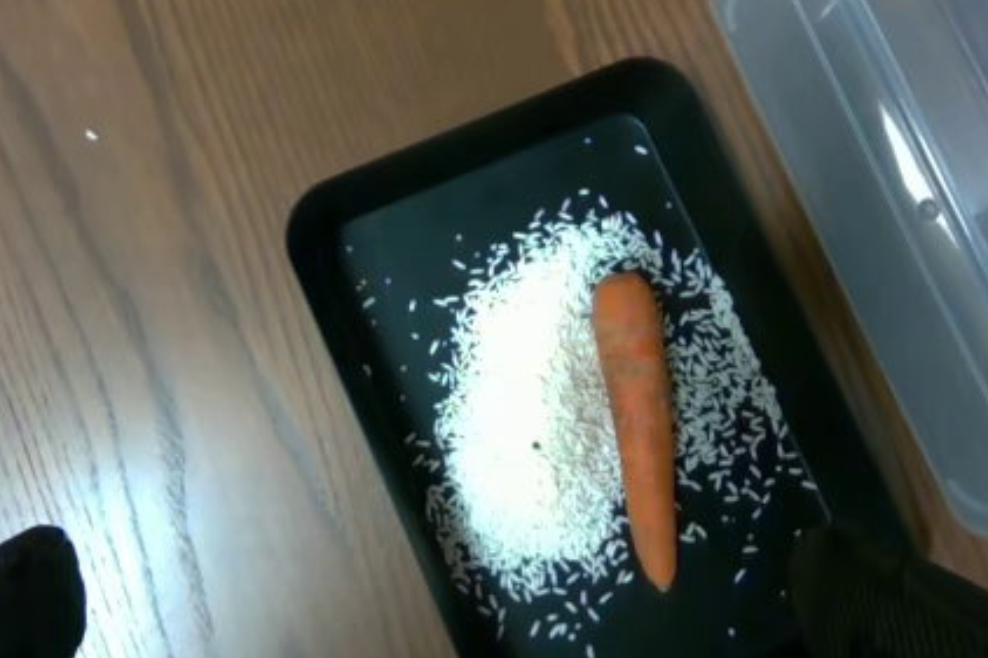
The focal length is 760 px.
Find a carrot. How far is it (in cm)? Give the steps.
Pixel: (628, 321)
Edge pixels: (620, 276), (671, 583)
Size in the image = √((671 − 620)² + (583 − 276)²) = 311 px
True size ≈ 13.6 cm
Distance = focal length × true size / size in the image = 760 × 13.6 / 311 = 33.2 cm
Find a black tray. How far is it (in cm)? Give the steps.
Pixel: (436, 200)
Edge pixels: (402, 516), (813, 342)
Size in the image = √((813 − 402)² + (516 − 342)²) = 446 px
True size ≈ 20.1 cm
Distance = focal length × true size / size in the image = 760 × 20.1 / 446 = 34.3 cm
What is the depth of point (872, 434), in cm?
35.0
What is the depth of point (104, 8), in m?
0.362
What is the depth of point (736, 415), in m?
0.347
